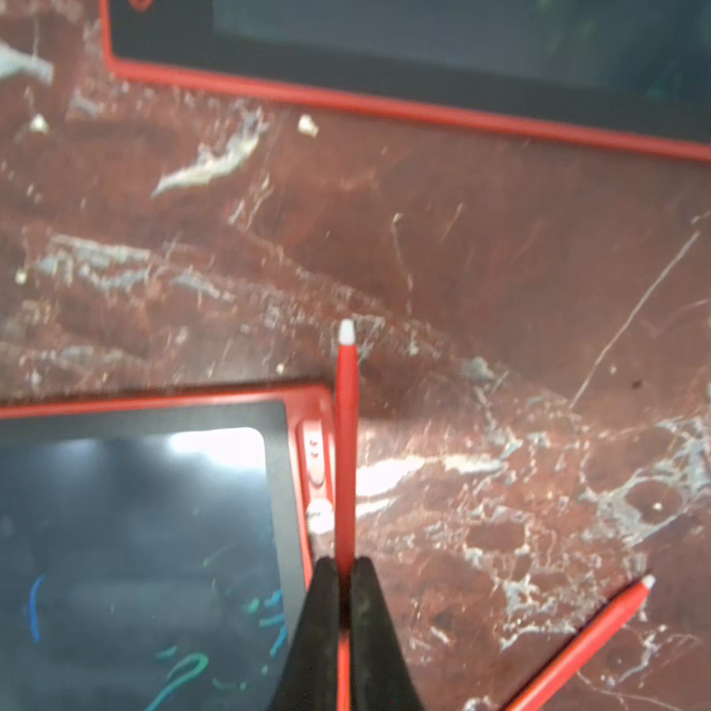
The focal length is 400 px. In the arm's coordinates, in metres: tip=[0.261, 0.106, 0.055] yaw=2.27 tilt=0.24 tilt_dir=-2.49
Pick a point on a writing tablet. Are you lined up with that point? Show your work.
Writing tablet: pixel (28, 555)
Going straight down, the gripper lands at: (344, 578)
Gap right in the image ≈ -0.114 m
Gap up in the image ≈ -0.030 m (measured parallel to the ground, though from here the point appears above the landing spot)
Image right, in the arm's axes = (cos(yaw), sin(yaw)) = (cos(2.27), sin(2.27)) = (-0.644, 0.765)
Image up, in the arm's axes = (-sin(yaw), cos(yaw)) = (-0.765, -0.644)
Move = gap right * image right + gap up * image up = -0.114 * (-0.644, 0.765) + (-0.030) * (-0.765, -0.644) = (0.096, -0.068) m
Goal = tip + move = (0.261, 0.106) + (0.096, -0.068) = (0.357, 0.038) m
Distance to move = sqrt(0.096^2 + (-0.068)^2) = 0.118 m
Lined up (within 0.02 m)? 0.118 >= 0.02, so no
